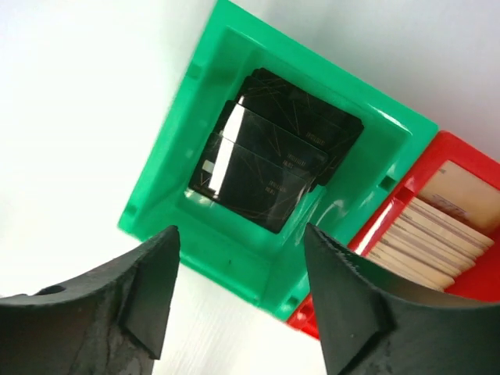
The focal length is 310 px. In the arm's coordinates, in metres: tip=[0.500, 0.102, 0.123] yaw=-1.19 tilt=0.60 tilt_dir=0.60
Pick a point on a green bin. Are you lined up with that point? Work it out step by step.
Green bin: pixel (234, 258)
Spot straight below the gripper: (261, 181)
Offset right in the picture ≈ -0.020 m
Offset up in the picture ≈ -0.062 m
Picture right, in the arm's axes = (cos(yaw), sin(yaw)) = (cos(-1.19), sin(-1.19)) = (0.372, -0.928)
Picture up, in the arm's axes = (-sin(yaw), cos(yaw)) = (0.928, 0.372)
Move = offset right · picture right + offset up · picture up = -0.020 · (0.372, -0.928) + (-0.062) · (0.928, 0.372) = (-0.065, -0.005) m
Goal = tip + move = (0.500, 0.102) + (-0.065, -0.005) = (0.435, 0.097) m
Distance to move = √((-0.065)² + (-0.005)²) = 0.065 m
Lined up (within 0.02 m)? 0.065 ≥ 0.02, so no
